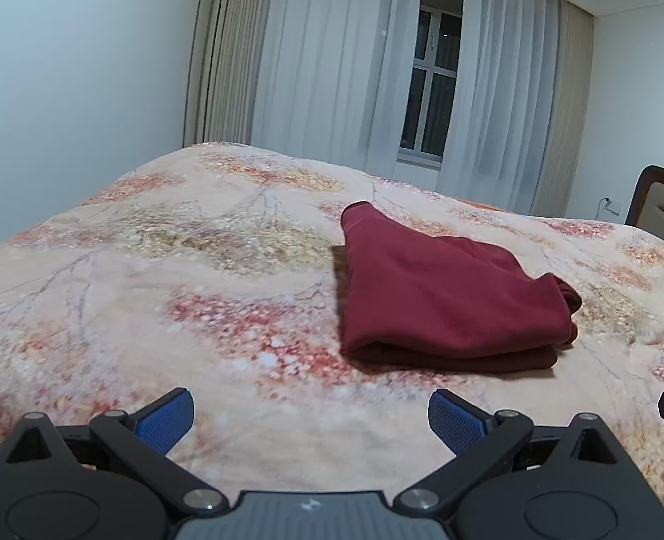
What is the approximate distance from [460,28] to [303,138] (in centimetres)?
205.0

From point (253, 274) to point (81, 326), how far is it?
16.4 cm

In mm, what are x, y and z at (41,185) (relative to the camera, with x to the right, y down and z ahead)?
(-1207, -391, 1168)

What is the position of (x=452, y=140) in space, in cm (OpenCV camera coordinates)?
(94.8, -102.3, 266.2)

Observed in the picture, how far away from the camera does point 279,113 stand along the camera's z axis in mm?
2641

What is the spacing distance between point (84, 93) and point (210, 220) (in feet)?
5.033

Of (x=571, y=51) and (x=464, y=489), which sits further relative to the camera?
(x=571, y=51)

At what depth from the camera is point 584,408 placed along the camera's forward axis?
0.224 metres

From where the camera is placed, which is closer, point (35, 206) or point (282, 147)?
point (35, 206)

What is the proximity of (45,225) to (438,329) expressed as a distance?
0.495 metres

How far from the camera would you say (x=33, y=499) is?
0.041 m

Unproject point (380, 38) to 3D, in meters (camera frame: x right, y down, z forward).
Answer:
(0.386, -1.762, 2.393)

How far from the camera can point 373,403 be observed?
8.32 inches

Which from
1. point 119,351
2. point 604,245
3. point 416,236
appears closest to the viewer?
point 119,351

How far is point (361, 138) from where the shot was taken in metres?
2.692

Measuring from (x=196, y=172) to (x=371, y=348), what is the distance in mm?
540

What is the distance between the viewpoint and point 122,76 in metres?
1.580

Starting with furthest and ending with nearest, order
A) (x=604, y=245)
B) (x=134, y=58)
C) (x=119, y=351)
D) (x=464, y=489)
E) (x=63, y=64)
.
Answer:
(x=134, y=58), (x=63, y=64), (x=604, y=245), (x=119, y=351), (x=464, y=489)

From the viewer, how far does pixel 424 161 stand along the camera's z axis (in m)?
2.990

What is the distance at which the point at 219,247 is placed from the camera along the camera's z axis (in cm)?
38.1

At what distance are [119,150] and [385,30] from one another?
2.059 meters

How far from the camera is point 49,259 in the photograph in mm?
283

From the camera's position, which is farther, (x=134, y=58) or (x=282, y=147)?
(x=282, y=147)
